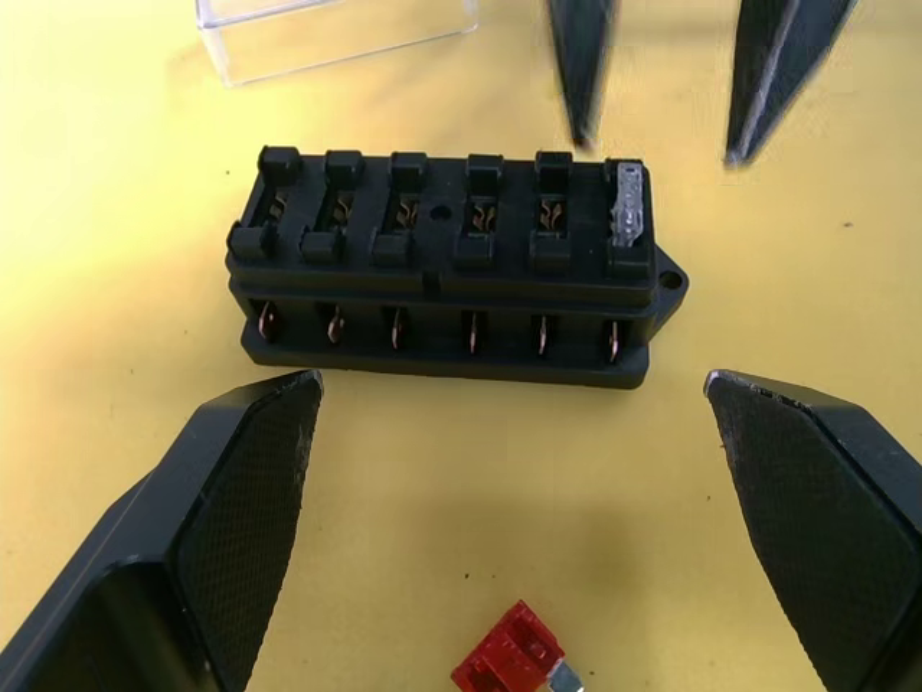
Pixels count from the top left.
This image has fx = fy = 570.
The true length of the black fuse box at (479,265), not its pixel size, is 4.5 inches.
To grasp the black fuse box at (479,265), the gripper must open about 2.1 inches.
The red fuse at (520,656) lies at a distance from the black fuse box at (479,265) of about 3.2 inches.
